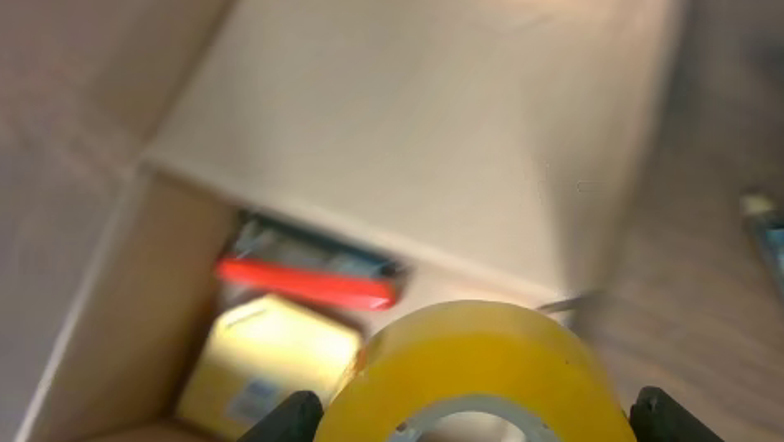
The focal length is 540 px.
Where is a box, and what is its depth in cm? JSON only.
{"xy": [392, 90], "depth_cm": 23.6}
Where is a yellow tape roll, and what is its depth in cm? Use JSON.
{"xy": [472, 351], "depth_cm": 7.9}
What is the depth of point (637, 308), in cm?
30.5
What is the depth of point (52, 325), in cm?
32.4
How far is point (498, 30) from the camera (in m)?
0.245
